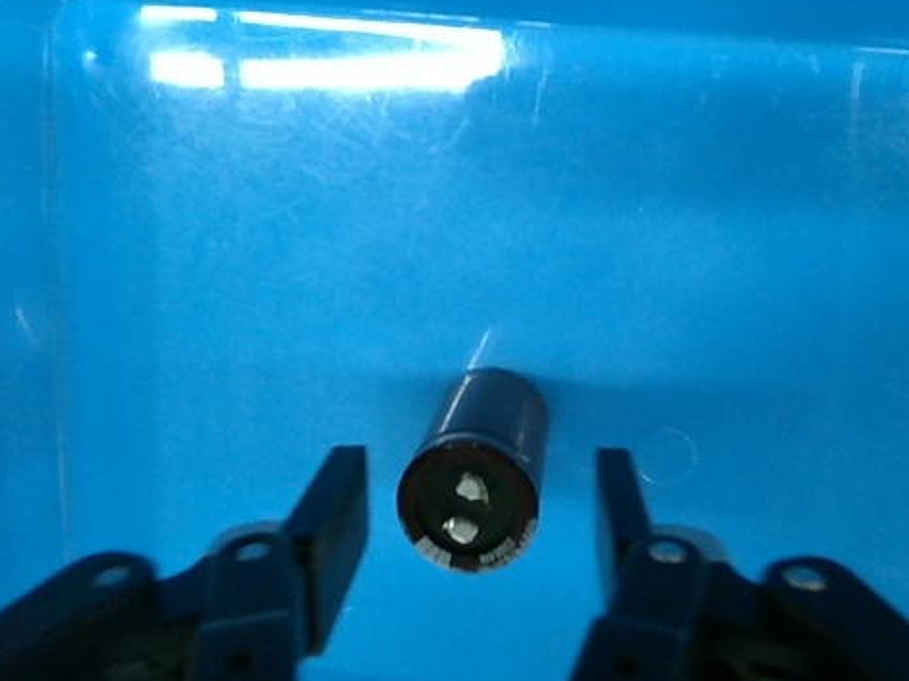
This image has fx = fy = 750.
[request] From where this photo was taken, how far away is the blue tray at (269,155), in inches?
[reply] From the lens, the blue tray at (269,155) is about 7.6in away.
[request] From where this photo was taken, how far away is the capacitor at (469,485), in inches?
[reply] From the lens, the capacitor at (469,485) is about 6.1in away.
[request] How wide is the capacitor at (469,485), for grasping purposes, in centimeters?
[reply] A gripper closing on the capacitor at (469,485) needs an opening of about 2.8cm.
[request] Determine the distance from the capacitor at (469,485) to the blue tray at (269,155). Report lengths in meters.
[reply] Straight-line distance, the capacitor at (469,485) to the blue tray at (269,155): 0.099m.
